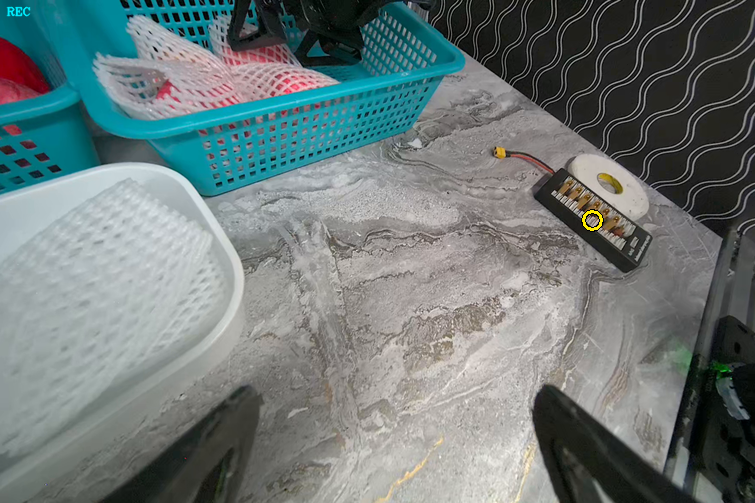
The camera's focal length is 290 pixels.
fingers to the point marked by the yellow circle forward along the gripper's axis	11 inches
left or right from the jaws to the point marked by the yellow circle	right
